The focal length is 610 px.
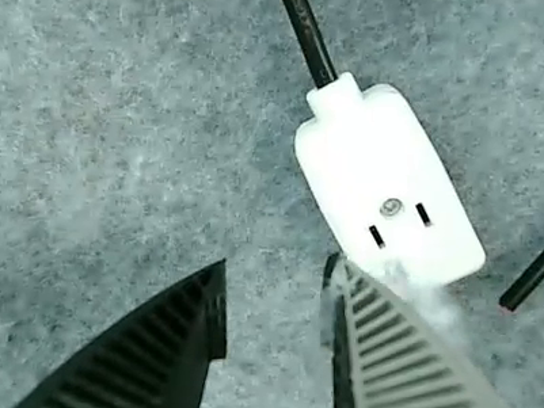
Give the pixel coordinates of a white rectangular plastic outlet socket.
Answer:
(391, 198)

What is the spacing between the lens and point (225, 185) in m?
0.16

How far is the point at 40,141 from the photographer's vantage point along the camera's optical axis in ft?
0.53

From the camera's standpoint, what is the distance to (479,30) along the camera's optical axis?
14.5 cm

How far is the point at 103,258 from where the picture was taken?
17.2 cm

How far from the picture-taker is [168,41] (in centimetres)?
15.0

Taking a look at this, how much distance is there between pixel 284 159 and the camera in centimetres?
16.0

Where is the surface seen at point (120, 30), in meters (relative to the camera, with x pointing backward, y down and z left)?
(-0.149, -0.043, 0.037)

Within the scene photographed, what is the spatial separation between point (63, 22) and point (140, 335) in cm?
8.5

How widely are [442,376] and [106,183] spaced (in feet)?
0.34

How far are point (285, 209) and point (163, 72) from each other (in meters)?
0.05

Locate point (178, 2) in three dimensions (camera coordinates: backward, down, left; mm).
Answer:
(-146, -49, 23)

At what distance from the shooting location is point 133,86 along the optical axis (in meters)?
0.15

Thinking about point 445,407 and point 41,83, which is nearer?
point 445,407

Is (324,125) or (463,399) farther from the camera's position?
(324,125)

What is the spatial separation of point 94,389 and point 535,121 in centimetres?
11.9

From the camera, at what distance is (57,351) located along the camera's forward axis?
0.18m

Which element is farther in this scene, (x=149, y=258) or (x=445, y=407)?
(x=149, y=258)
